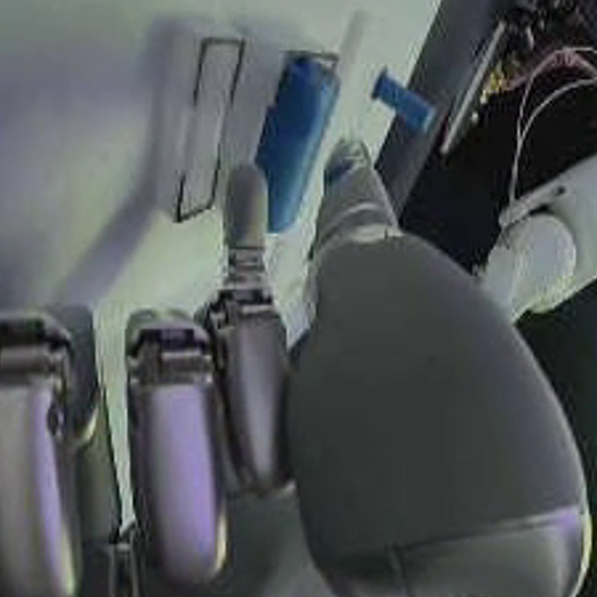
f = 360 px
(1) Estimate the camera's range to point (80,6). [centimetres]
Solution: Around 6.5 centimetres.
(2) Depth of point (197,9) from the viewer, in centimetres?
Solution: Somewhere near 9.4 centimetres.
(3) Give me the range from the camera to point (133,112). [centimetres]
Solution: It's about 9.6 centimetres away.
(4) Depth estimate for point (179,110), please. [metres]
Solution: Its depth is about 0.104 metres.
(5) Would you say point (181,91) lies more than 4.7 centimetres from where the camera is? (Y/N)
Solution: Y
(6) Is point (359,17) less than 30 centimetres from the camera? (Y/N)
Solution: Y
